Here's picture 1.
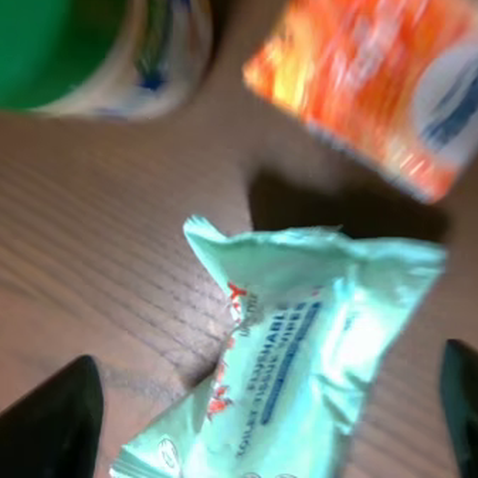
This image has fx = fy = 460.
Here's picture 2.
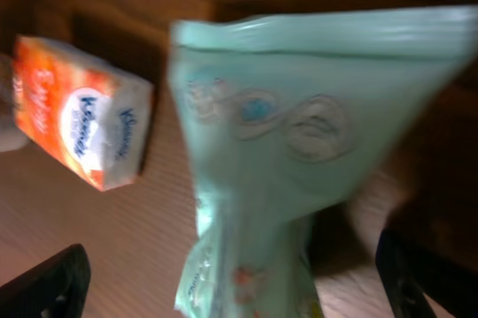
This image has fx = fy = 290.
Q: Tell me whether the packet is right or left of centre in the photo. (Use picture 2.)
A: left
